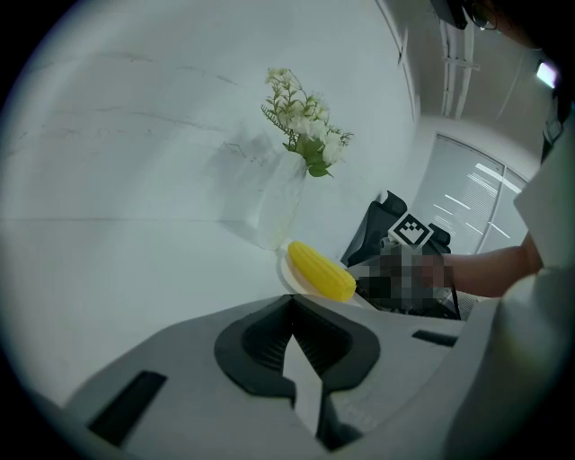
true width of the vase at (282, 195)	0.071 metres
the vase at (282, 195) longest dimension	0.202 metres
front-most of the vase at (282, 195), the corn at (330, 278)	The corn
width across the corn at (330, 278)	0.053 metres
